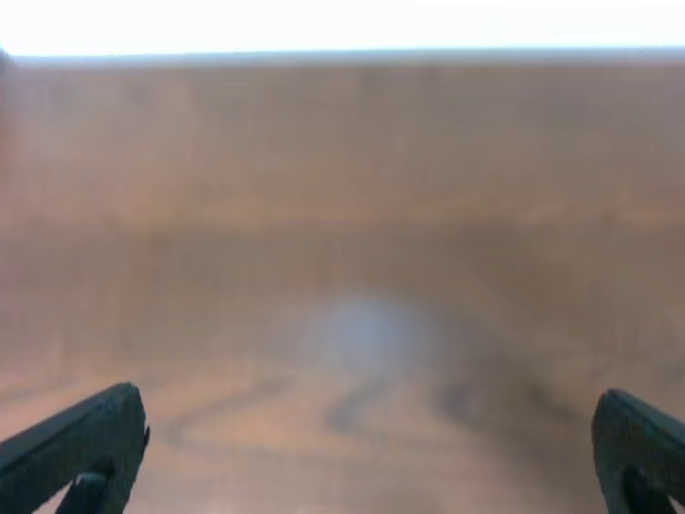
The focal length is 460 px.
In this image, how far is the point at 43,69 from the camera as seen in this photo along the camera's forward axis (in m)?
0.726

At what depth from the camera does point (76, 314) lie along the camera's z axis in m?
0.463

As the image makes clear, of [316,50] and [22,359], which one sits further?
[316,50]

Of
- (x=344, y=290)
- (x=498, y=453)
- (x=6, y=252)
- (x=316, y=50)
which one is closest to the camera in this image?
(x=498, y=453)

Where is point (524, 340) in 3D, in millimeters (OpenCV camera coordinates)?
(167, 77, 417)

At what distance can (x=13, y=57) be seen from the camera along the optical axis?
749 millimetres

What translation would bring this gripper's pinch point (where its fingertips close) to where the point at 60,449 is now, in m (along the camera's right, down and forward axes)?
(-0.048, -0.005, -0.022)

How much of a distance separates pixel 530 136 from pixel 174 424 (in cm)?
51.3

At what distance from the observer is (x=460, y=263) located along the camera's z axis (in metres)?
0.470

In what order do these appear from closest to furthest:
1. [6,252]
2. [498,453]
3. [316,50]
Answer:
1. [498,453]
2. [6,252]
3. [316,50]

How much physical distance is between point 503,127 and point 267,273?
355 mm

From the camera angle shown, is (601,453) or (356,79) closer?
(601,453)

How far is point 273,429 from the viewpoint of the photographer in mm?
386

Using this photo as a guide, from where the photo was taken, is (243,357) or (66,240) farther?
(66,240)

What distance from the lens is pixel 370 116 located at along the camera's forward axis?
0.615 metres

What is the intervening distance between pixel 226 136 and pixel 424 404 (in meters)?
0.418

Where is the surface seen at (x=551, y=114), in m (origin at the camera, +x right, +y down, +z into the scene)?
(0.277, -0.188, 0.598)

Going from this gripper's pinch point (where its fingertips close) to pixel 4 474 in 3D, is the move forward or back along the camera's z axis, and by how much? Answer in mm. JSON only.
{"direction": "back", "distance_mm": 30}

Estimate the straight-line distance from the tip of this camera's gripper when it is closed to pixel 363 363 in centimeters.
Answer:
32.6

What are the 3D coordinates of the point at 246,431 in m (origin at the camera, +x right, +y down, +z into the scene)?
(-0.079, 0.144, 0.386)

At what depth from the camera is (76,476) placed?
0.076m

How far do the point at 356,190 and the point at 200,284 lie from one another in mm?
201

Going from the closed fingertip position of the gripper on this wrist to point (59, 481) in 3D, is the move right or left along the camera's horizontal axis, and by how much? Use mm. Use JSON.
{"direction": "left", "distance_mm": 47}

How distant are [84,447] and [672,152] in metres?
0.668

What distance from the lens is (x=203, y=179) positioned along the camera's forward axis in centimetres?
56.3

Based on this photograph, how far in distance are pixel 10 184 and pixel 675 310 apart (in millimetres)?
749

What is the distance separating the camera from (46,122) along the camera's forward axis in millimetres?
645
